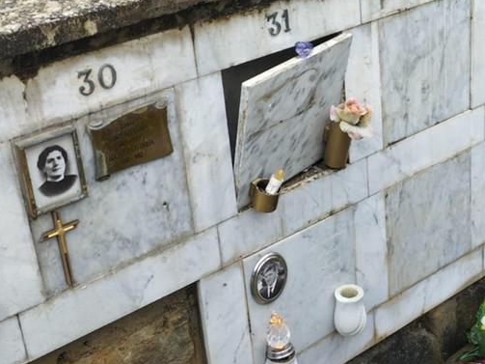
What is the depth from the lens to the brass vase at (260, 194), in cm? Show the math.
Edge pixels: (264, 178), (264, 212)
Real size across the view ≈ 9.9 cm
Size in pixels = 212 - 178 = 34 px
Focal length ≈ 910 px
Distance from the camera = focal length · real size / size in pixels = 910 · 9.9 / 34 = 265.0 cm
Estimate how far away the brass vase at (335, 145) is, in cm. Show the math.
Edge pixels: (337, 122), (335, 170)
Real size across the view ≈ 14.9 cm
Size in pixels = √((337 - 335)² + (170 - 122)²) = 48 px
Distance from the camera = focal length · real size / size in pixels = 910 · 14.9 / 48 = 282.5 cm
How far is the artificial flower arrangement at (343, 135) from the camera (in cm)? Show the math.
Edge pixels: (352, 98), (340, 170)
Real size across the view ≈ 21.9 cm
Size in pixels = √((352 - 340)² + (170 - 98)²) = 73 px
Distance from the camera = focal length · real size / size in pixels = 910 · 21.9 / 73 = 273.0 cm
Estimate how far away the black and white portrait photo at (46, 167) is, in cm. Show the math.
Edge pixels: (43, 131), (58, 208)
Real size across the view ≈ 18.9 cm
Size in pixels = √((58 - 43)² + (208 - 131)²) = 78 px
Distance from the camera = focal length · real size / size in pixels = 910 · 18.9 / 78 = 220.5 cm
